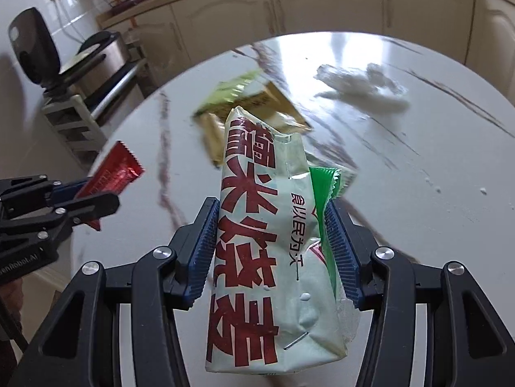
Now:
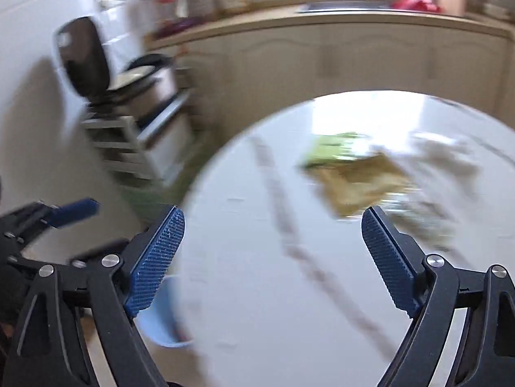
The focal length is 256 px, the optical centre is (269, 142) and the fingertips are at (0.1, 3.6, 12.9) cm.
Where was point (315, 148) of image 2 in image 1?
[212, 94]
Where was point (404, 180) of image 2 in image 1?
[299, 120]
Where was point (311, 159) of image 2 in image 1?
[202, 106]
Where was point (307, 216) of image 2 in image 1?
[182, 164]
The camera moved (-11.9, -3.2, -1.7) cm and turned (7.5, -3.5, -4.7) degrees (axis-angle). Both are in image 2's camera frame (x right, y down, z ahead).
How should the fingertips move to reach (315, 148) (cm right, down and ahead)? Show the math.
Match in image 1: (212, 94)
Lens distortion: small
With the camera's turn undone = (212, 94) rotated by (-7.5, 3.5, 4.7) degrees = (232, 125)
Disparity in x = 232 - 315 = -83 px
Pixels from centre = 232 - 269 = -37 px
Depth = (focal length * move right - pixels from centre * move ahead) / disparity = (256 * (-11.9) - (-37) * (-1.7)) / (-83) = (-3046.4 - 62.9) / (-83) = -3109.3 / (-83) = 37.5 cm
Right of the camera: about 6.9 cm
Down from the camera: about 0.9 cm
From the fingertips = (right, down, depth) - fingertips = (6.9, 0.9, 37.5) - (0.1, 3.6, 12.9) = (6.8, -2.7, 24.6) cm
If I closed now, would that point be between the fingertips? no
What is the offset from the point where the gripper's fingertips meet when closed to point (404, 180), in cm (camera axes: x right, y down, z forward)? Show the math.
Match in image 1: (299, 120)
Lens distortion: too large to triangulate
Estimated depth: about 28.3 cm
Right of the camera: about 16.8 cm
Down from the camera: about 4.8 cm
From the fingertips = (right, down, depth) - fingertips = (16.8, 4.8, 28.3) - (0.1, 3.6, 12.9) = (16.7, 1.2, 15.4) cm
If I closed now, would that point be between the fingertips? no
